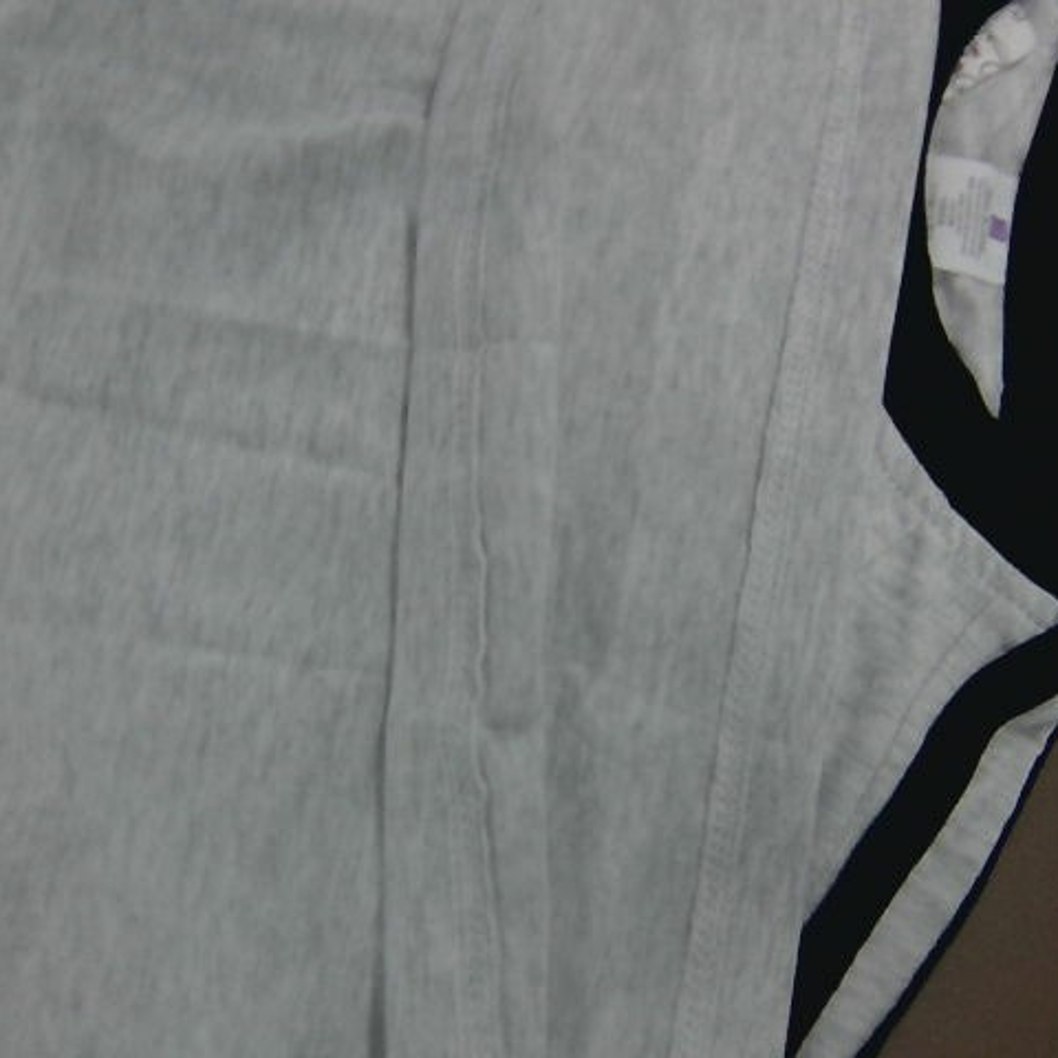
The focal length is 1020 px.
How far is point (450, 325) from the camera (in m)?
0.204
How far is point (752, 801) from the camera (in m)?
0.198
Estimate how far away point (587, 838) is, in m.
0.194
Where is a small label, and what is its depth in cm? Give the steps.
Pixel: (970, 197)
Opposite edges: (959, 272), (973, 162)
Span in the image = √((973 − 959)² + (272 − 162)²) = 111 px
Real span ≈ 2.5 cm
Distance from the camera = focal length × real span / span in the image = 1020 × 2.5 / 111 = 23.0 cm
